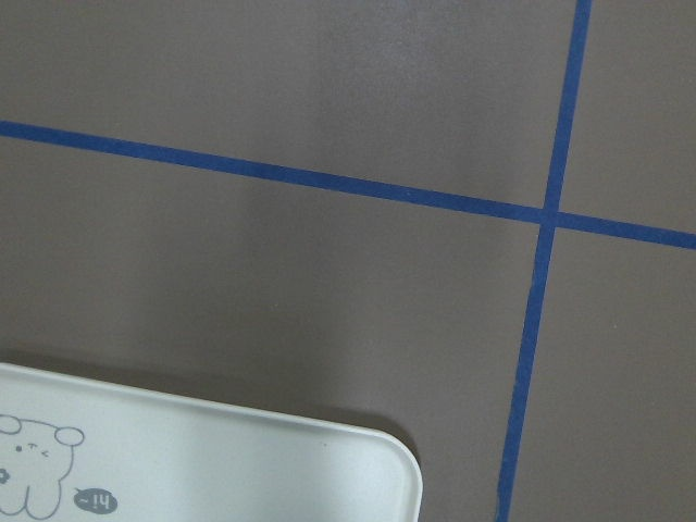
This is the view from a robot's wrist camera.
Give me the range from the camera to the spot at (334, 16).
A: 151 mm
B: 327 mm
B

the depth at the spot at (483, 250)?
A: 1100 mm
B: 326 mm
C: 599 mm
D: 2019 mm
B

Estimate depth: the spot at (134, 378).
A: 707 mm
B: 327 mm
B

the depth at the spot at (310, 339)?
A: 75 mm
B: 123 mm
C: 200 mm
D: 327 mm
D

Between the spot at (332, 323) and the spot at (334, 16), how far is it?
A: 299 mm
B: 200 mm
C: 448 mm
B

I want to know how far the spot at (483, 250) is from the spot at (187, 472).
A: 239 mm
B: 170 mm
A

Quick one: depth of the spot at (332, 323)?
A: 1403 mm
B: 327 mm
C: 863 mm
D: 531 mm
B

